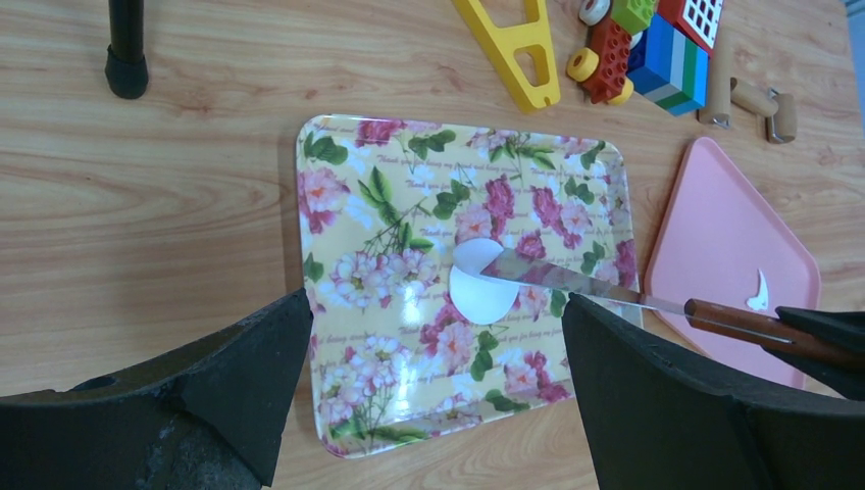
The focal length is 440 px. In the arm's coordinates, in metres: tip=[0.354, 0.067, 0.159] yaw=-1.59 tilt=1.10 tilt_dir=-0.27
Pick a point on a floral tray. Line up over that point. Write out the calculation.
Floral tray: at (412, 186)
Going straight down, the gripper lands at: (332, 306)
Offset right in the picture ≈ 0.052 m
Offset up in the picture ≈ 0.086 m
Picture right, in the arm's axes = (cos(yaw), sin(yaw)) = (cos(-1.59), sin(-1.59)) = (-0.019, -1.000)
Picture up, in the arm's axes = (-sin(yaw), cos(yaw)) = (1.000, -0.019)
Move = offset right * picture right + offset up * picture up = 0.052 * (-0.019, -1.000) + 0.086 * (1.000, -0.019) = (0.085, -0.054) m
Target = tip + move = (0.354, 0.067) + (0.085, -0.054) = (0.439, 0.013) m
Length of the move = sqrt(0.085^2 + (-0.054)^2) = 0.101 m
Lined up before the move (within 0.02 m)? 0.101 >= 0.02, so no
